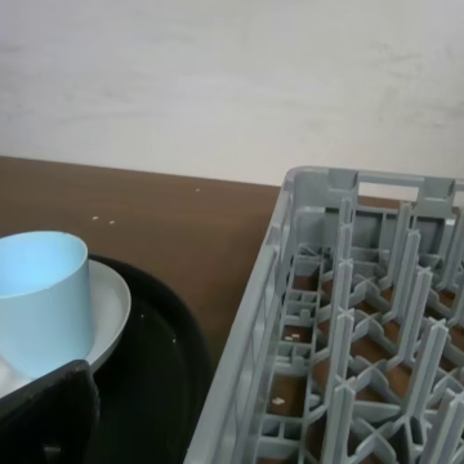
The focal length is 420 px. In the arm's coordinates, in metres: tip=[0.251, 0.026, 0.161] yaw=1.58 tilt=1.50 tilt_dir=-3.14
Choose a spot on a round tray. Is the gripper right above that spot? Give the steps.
Round tray: pixel (155, 374)
Where the gripper would land: below the image
Offset right in the image ≈ -0.096 m
Offset up in the image ≈ 0.155 m
Image right, in the arm's axes = (cos(yaw), sin(yaw)) = (cos(1.58), sin(1.58)) = (-0.009, 1.000)
Image up, in the arm's axes = (-sin(yaw), cos(yaw)) = (-1.000, -0.009)
Move = offset right × image right + offset up × image up = -0.096 × (-0.009, 1.000) + 0.155 × (-1.000, -0.009) = (-0.154, -0.097) m
Goal = tip + move = (0.251, 0.026) + (-0.154, -0.097) = (0.097, -0.071) m
Length of the move = √((-0.154)² + (-0.097)²) = 0.182 m
Lined up (within 0.02 m)? 0.182 ≥ 0.02, so no
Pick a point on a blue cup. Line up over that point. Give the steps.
Blue cup: pixel (22, 277)
Where the gripper would land: below the image
Offset right in the image ≈ -0.195 m
Offset up in the image ≈ 0.185 m
Image right, in the arm's axes = (cos(yaw), sin(yaw)) = (cos(1.58), sin(1.58)) = (-0.009, 1.000)
Image up, in the arm's axes = (-sin(yaw), cos(yaw)) = (-1.000, -0.009)
Move = offset right × image right + offset up × image up = -0.195 × (-0.009, 1.000) + 0.185 × (-1.000, -0.009) = (-0.183, -0.197) m
Goal = tip + move = (0.251, 0.026) + (-0.183, -0.197) = (0.068, -0.171) m
Length of the move = √((-0.183)² + (-0.197)²) = 0.269 m
Lined up before moving (within 0.02 m)? 0.269 ≥ 0.02, so no
